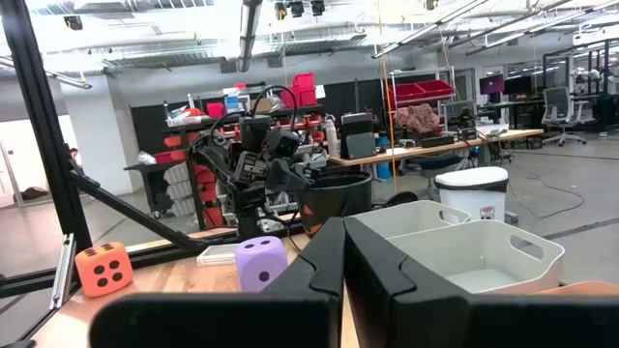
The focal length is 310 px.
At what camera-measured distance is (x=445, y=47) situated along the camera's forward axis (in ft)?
17.933

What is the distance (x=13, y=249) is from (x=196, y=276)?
428.5cm

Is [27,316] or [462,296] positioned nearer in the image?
[462,296]

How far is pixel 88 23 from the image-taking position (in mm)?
4079

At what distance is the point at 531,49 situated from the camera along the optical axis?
5707mm

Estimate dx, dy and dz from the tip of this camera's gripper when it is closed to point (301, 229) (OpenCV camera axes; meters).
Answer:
(-0.035, 0.114, 0.670)

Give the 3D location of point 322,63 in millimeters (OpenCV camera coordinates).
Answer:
(194, -1888, 5221)

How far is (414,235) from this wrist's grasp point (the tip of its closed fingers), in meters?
0.366

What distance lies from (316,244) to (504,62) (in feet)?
22.835

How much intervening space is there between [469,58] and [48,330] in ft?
21.439

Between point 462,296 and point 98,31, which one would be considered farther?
point 98,31

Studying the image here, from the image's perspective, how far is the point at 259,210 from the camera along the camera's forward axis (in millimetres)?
826

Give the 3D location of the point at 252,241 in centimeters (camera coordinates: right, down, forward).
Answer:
(-10.0, 11.2, 54.1)

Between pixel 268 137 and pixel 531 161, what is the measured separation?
5.462 m

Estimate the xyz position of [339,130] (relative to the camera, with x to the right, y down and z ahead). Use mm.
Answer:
(253, -403, 2732)

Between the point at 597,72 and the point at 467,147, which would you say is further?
the point at 597,72

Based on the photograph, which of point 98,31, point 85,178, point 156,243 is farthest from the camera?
point 98,31

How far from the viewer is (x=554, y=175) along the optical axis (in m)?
3.914

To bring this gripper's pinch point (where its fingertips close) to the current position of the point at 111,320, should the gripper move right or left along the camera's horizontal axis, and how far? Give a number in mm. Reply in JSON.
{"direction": "left", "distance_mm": 33}

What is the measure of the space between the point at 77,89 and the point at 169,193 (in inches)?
137.94

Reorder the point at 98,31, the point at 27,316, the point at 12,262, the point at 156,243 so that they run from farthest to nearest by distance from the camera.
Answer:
the point at 98,31 > the point at 12,262 > the point at 156,243 > the point at 27,316

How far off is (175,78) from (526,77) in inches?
238.95

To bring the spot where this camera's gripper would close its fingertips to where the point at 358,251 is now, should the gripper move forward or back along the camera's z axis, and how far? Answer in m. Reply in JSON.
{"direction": "back", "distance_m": 0.029}

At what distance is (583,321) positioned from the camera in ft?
0.114

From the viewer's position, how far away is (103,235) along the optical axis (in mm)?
3659

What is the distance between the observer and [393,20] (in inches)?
189.02

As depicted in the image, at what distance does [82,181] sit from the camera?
648 mm
